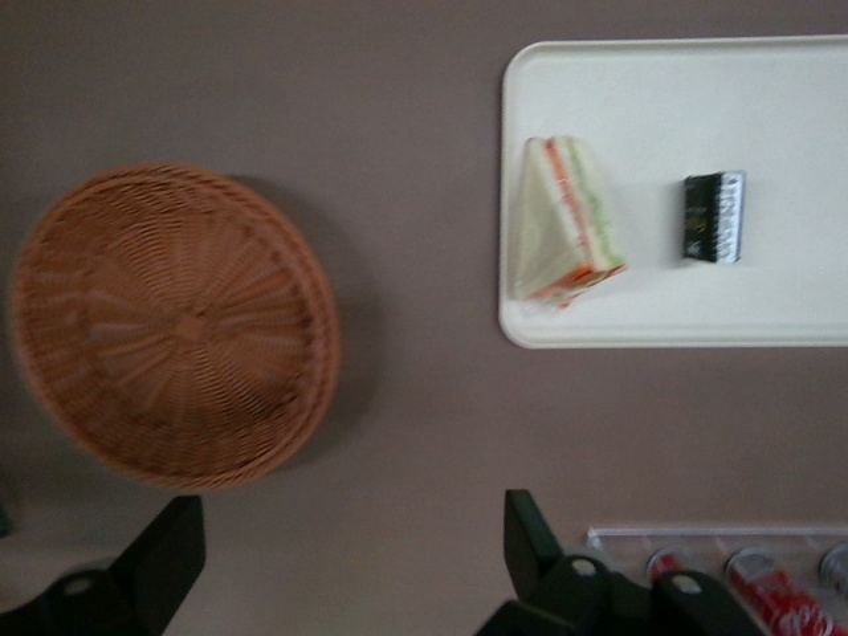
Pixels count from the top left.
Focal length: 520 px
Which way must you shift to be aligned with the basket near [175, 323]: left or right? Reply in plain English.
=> Pretty sure it's left.
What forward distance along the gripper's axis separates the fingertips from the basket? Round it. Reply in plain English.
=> It's 0.33 metres.
